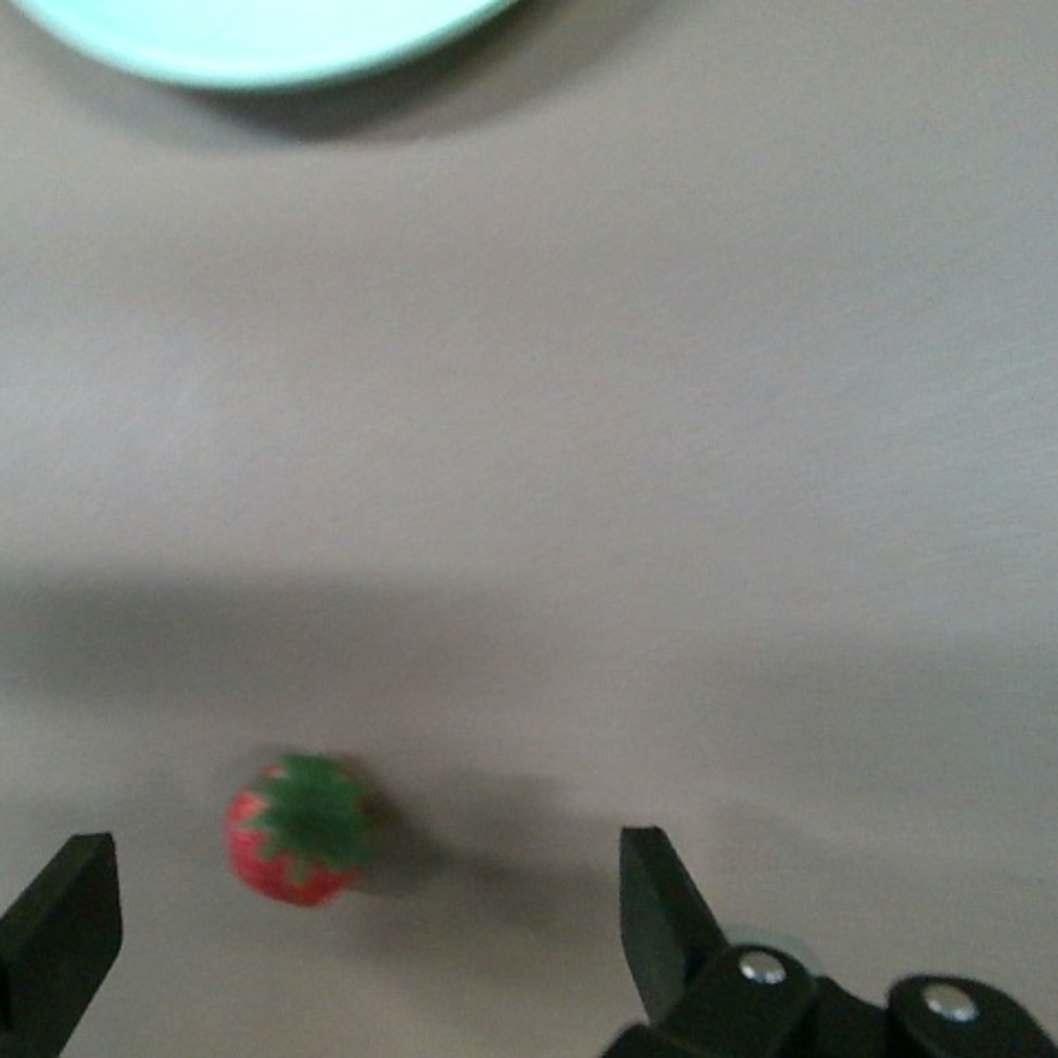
How wide does the small red strawberry measure? Measure in cm. Reply in plain English.
About 3.3 centimetres, judging by the image.

need distance the small red strawberry at (296, 825) to the plate at (236, 45)
Measure in cm. Reply in plain English.
Roughly 18.1 centimetres in a straight line.

Camera-to-small red strawberry range? Measure in cm. Reply in plain English.
Maybe 19.1 centimetres.

